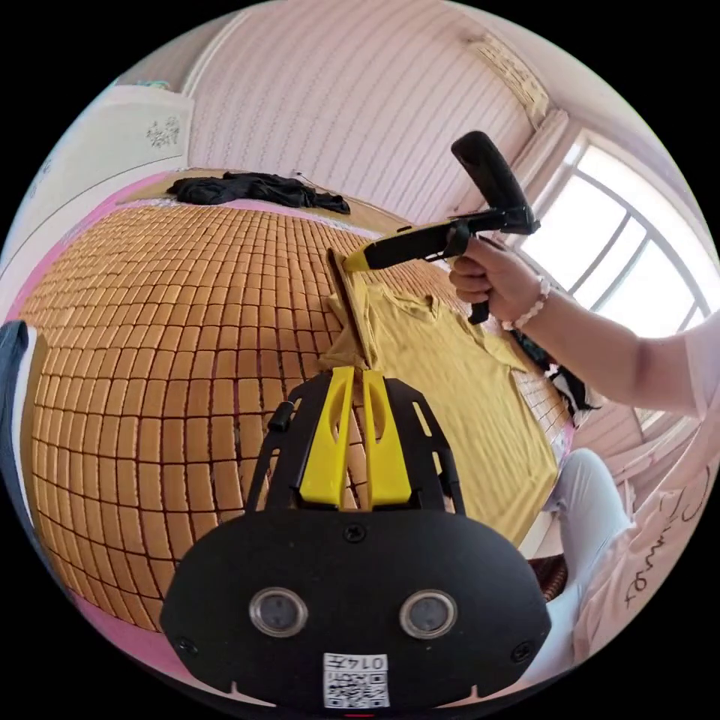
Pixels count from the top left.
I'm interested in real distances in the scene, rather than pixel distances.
How far from pixel (x=289, y=257) is pixel (x=237, y=201)? Round it. Tell me briefly.
Roughly 0.52 m in a straight line.
Depth to pixel (x=237, y=201), please. Round it. Tell me briefly.
I'd say 0.58 m.
Looking at this photo, what's the depth of pixel (x=173, y=363)? Round it. Tell me briefly.
It's 0.19 m away.
Identify the one closer to the camera: pixel (x=240, y=509) or pixel (x=289, y=257). Tell me briefly.
Pixel (x=240, y=509) is closest.
Distance of pixel (x=288, y=278) from the lens? Round it. Tell me briefly.
I'd say 0.38 m.
Does the camera see pixel (x=397, y=437) from a shorter distance than pixel (x=394, y=526)?
Nope.
